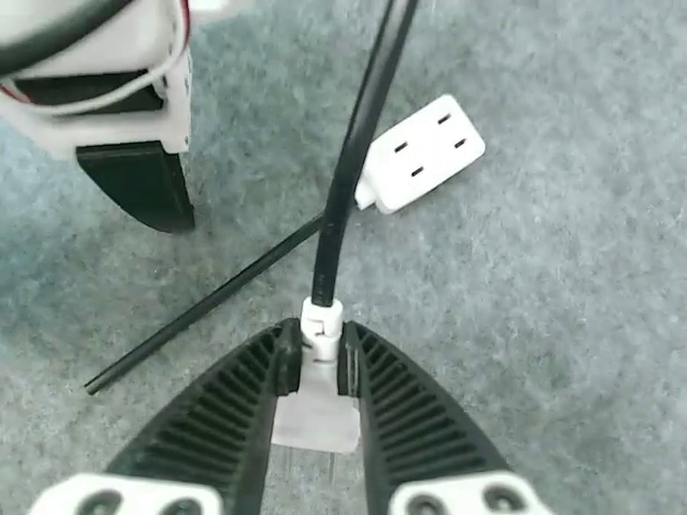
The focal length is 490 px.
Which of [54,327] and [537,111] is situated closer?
[54,327]

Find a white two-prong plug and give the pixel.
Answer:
[313,412]

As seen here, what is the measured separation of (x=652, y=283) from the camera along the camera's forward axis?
22.7cm

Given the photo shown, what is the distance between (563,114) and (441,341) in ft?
0.399

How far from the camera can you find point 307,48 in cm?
22.3

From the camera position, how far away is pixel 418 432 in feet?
0.296

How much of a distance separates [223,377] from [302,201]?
123 millimetres

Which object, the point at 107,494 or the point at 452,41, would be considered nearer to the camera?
the point at 107,494

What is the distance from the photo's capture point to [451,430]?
90mm

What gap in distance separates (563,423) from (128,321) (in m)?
0.194

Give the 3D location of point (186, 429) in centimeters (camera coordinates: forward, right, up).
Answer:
(8.8, -2.8, -3.2)

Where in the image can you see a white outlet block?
(421,153)

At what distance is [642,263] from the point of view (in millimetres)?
227

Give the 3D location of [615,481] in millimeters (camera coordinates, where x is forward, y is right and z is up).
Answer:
(218, 124, -102)

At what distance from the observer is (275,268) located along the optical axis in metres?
0.211

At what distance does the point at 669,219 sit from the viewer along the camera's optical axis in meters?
0.230

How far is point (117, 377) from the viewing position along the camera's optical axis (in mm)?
200

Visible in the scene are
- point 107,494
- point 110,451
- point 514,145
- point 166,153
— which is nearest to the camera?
point 107,494

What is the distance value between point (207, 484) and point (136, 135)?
9.5 centimetres
